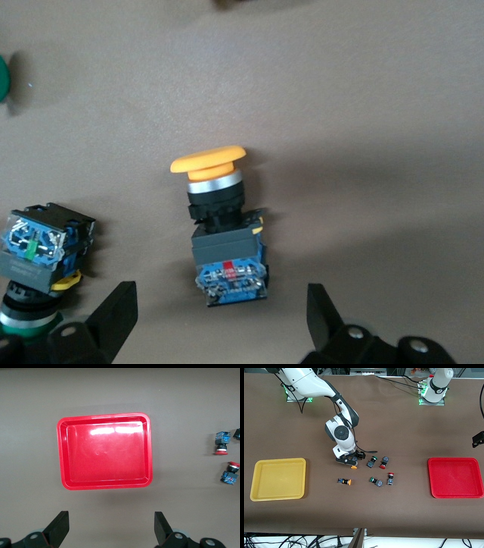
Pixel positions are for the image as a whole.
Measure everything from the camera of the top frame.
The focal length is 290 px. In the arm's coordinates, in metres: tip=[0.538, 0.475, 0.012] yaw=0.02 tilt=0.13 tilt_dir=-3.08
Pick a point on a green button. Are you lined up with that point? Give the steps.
Green button: at (38, 259)
Where the gripper would land: (224, 289)
Offset right in the image ≈ -0.097 m
Offset up in the image ≈ 0.022 m
Image right, in the arm's axes = (cos(yaw), sin(yaw)) = (cos(0.02), sin(0.02)) = (1.000, 0.020)
Image up, in the arm's axes = (-sin(yaw), cos(yaw)) = (-0.020, 1.000)
Move = offset right × image right + offset up × image up = -0.097 × (1.000, 0.020) + 0.022 × (-0.020, 1.000) = (-0.097, 0.020) m
Goal = tip + move = (0.538, 0.475) + (-0.097, 0.020) = (0.441, 0.495) m
Distance to move = √((-0.097)² + 0.020²) = 0.099 m
Lined up (within 0.02 m)? 0.099 ≥ 0.02, so no
